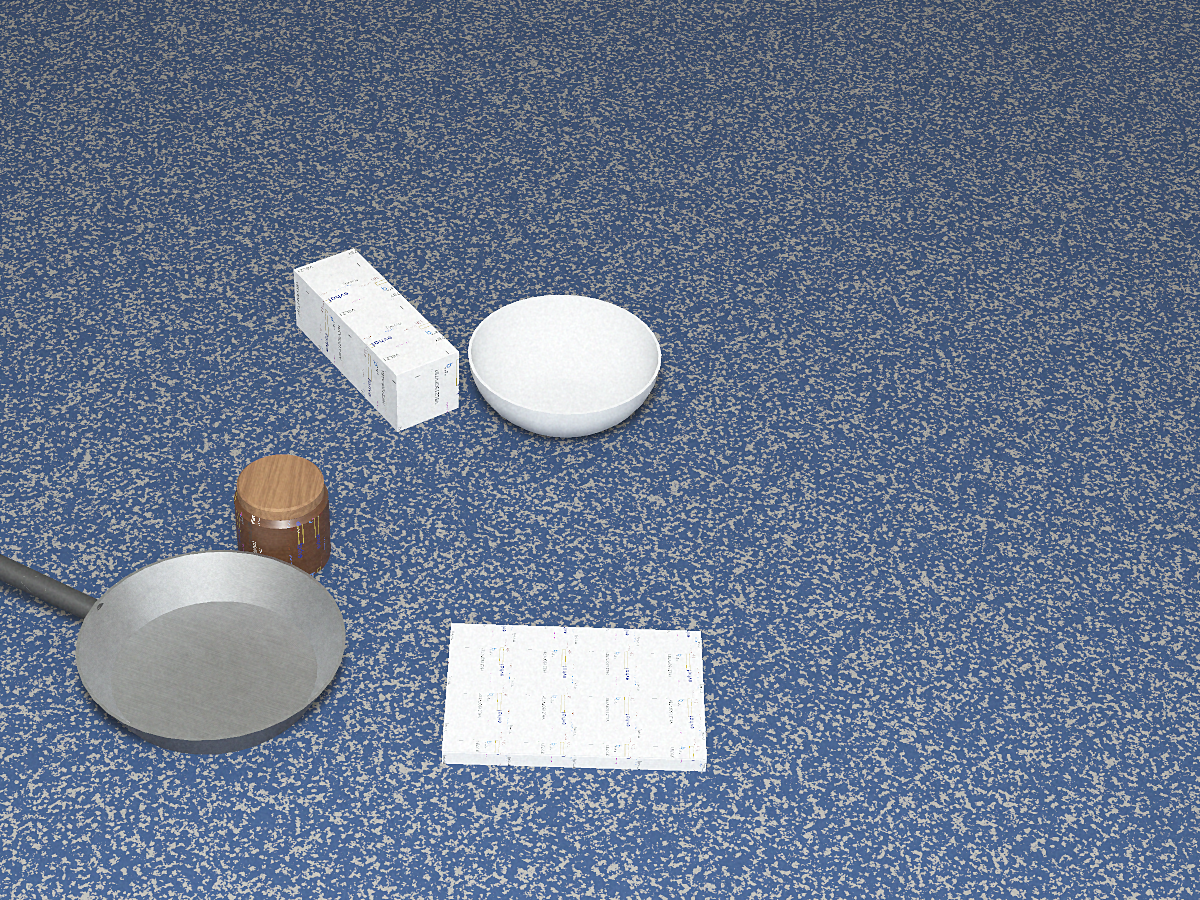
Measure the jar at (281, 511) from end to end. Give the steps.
Actual size ≈ 10.2 cm
Endpoints: (279, 454), (284, 560)
Size in the image = √((284 - 279)² + (560 - 454)²) = 106 px
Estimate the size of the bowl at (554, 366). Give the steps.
Actual size ≈ 19.6 cm
Endpoints: (470, 366), (659, 366)
Size in the image = 659 - 470 = 189 px
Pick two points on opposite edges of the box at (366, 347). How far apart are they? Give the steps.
Actual size ≈ 10.3 cm
Endpoints: (341, 371), (411, 305)
Size in the image = √((411 - 341)² + (371 - 305)²) = 96 px
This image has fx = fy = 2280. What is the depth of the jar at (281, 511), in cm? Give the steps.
Depth = focal length × actual size / size in the image = 2280 × 10.2 / 106 = 219.4 cm
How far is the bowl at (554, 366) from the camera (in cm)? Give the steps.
Depth = focal length × actual size / size in the image = 2280 × 19.6 / 189 = 236.4 cm
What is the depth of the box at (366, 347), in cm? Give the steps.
Depth = focal length × actual size / size in the image = 2280 × 10.3 / 96 = 244.6 cm
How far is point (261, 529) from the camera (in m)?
2.12
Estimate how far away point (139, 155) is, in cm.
271.8
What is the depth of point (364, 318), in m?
2.37
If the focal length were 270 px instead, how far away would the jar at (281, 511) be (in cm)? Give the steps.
Depth = focal length × actual size / size in the image = 270 × 10.2 / 106 = 26.0 cm
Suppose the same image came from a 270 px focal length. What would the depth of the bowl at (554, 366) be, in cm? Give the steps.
Depth = focal length × actual size / size in the image = 270 × 19.6 / 189 = 28.0 cm
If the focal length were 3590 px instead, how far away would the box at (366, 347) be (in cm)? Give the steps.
Depth = focal length × actual size / size in the image = 3590 × 10.3 / 96 = 385.2 cm
